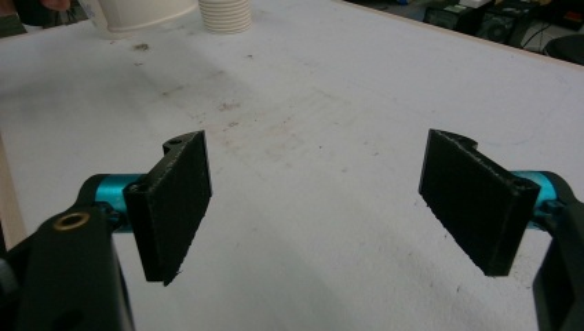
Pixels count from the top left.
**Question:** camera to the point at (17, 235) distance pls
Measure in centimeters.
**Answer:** About 19.0cm.

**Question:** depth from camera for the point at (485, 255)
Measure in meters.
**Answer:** Roughly 0.078m from the viewpoint.

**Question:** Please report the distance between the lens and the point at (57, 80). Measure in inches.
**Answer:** 13.5in from the camera.

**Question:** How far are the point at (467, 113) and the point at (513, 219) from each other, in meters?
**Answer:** Just about 0.239m.

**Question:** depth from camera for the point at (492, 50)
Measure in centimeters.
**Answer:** Maybe 37.2cm.

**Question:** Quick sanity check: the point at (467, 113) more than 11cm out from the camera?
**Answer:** Yes

